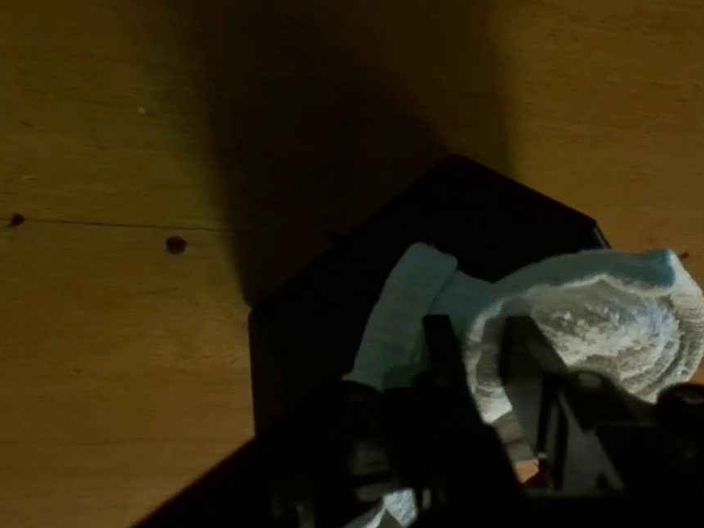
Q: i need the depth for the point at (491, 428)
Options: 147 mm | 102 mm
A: 102 mm
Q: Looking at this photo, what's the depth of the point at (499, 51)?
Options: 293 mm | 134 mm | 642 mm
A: 293 mm
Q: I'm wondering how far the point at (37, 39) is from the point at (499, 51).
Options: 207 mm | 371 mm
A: 207 mm
